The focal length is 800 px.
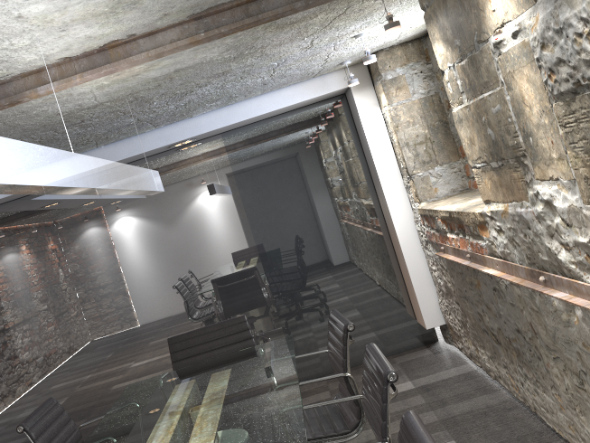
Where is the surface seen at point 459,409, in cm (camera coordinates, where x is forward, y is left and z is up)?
(453, -90, -103)

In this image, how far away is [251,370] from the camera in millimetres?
3634

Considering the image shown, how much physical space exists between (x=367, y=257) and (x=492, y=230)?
8.09 feet

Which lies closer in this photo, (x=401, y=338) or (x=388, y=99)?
(x=388, y=99)

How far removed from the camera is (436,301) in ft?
19.1

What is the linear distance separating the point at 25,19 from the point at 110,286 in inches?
159

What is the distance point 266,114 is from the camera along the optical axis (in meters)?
5.81

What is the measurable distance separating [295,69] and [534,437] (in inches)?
100

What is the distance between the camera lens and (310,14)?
357 centimetres

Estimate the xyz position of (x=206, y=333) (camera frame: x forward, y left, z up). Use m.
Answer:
(4.54, 0.50, -0.63)

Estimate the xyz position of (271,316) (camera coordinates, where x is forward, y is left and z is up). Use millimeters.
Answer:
(6196, 184, -735)

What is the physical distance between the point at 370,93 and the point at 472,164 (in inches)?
83.0

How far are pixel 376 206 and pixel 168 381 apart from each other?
2681 millimetres

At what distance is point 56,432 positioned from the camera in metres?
3.53

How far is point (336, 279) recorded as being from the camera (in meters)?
6.17

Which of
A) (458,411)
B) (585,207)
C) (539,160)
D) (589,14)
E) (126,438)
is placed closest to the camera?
(589,14)

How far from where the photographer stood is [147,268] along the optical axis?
6.16m

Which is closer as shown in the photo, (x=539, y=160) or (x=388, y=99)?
(x=539, y=160)

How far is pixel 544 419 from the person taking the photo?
3913 mm

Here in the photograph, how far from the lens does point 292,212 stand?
6148 millimetres

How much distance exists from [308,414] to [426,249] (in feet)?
7.46

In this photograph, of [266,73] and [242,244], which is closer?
[266,73]

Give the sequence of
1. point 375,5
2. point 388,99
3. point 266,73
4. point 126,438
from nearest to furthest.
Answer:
point 126,438
point 375,5
point 266,73
point 388,99
